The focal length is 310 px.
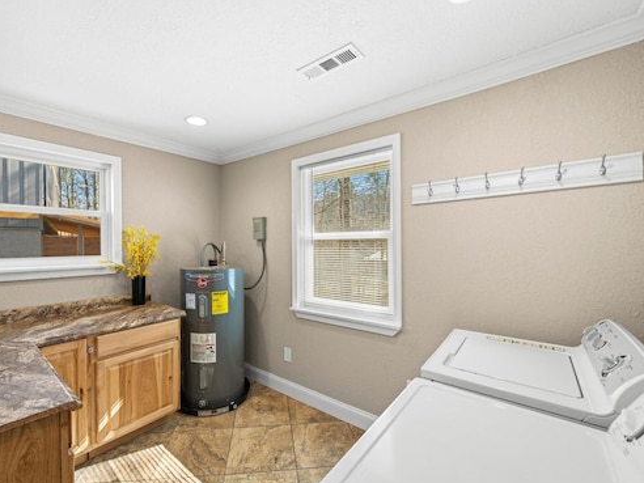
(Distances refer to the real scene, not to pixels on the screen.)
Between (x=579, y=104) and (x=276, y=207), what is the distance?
2.05m

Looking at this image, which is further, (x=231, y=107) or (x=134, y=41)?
(x=231, y=107)

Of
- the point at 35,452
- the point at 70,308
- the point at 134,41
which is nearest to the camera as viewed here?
the point at 35,452

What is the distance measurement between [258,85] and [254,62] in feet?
0.83

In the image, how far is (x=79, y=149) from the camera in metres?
2.23

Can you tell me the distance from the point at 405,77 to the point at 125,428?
2.86 m

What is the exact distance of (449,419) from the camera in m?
1.04

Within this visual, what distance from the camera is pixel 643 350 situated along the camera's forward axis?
1.19m

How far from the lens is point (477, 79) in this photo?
74.3 inches

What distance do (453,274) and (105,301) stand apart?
2.57m

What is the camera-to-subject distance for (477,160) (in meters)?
1.92

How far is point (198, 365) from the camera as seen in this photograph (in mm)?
2407

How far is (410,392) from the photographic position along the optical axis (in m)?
1.20

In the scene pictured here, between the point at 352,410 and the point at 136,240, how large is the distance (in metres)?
2.18

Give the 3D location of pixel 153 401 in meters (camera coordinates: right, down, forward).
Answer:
(-1.23, 1.16, 2.12)

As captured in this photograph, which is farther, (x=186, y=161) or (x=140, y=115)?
(x=186, y=161)

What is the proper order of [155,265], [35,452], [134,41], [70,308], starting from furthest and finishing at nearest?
[155,265] > [70,308] > [134,41] > [35,452]

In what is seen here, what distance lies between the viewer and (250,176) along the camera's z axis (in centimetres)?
303

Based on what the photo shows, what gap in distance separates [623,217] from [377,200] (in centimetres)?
127

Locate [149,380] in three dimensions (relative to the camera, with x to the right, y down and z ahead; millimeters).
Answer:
(-1247, 996, 2102)

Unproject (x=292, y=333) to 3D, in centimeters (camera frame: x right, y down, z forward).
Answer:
(-28, 81, 274)

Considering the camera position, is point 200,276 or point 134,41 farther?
point 200,276

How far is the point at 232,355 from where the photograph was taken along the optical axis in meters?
2.54
